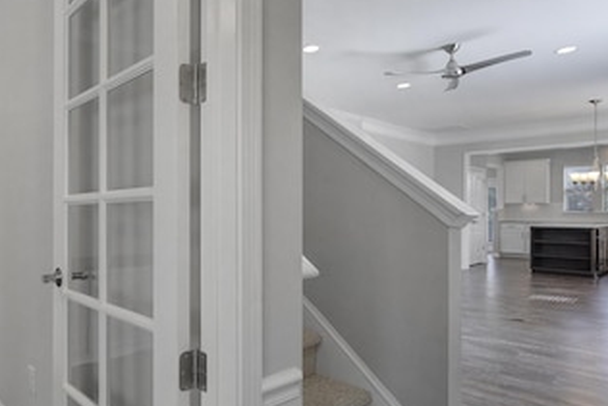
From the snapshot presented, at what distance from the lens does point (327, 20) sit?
3.86 metres

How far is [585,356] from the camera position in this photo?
4042 mm

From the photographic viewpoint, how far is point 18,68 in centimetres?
195

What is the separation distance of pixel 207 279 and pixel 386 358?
1.24 m

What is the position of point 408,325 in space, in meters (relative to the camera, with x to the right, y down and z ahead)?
(0.38, 0.50, 1.90)

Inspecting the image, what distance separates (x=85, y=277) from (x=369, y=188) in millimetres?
1224

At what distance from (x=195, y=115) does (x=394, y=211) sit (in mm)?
1148

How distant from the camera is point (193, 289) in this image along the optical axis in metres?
0.99

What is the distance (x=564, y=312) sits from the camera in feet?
18.8

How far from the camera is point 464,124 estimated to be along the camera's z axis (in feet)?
28.7

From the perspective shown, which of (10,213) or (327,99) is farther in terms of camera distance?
(327,99)

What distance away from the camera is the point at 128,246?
119 centimetres

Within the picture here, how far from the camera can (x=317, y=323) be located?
2.12 meters

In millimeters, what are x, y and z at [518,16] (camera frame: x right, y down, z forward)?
(1594, -1469, 4027)

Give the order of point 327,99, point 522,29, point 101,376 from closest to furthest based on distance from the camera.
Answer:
point 101,376 → point 522,29 → point 327,99

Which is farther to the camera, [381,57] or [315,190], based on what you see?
[381,57]

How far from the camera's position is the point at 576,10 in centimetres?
399

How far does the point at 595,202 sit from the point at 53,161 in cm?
1170

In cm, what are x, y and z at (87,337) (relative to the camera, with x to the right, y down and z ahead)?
(-72, 44, 131)

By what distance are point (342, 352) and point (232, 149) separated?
4.64 ft

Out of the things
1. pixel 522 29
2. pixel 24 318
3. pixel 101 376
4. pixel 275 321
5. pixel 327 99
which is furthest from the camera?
pixel 327 99

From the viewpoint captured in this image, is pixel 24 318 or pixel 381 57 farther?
pixel 381 57

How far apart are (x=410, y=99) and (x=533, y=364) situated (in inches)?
156
